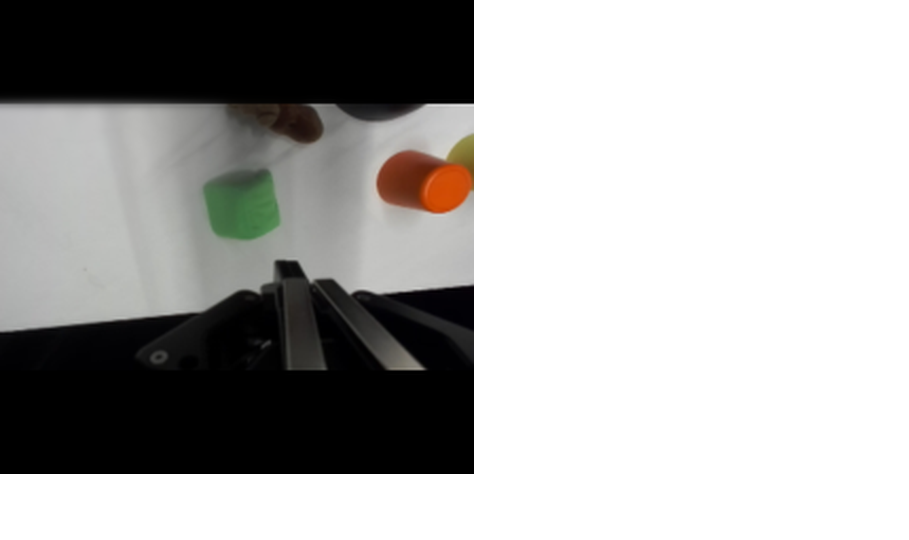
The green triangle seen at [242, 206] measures 9.5cm across.
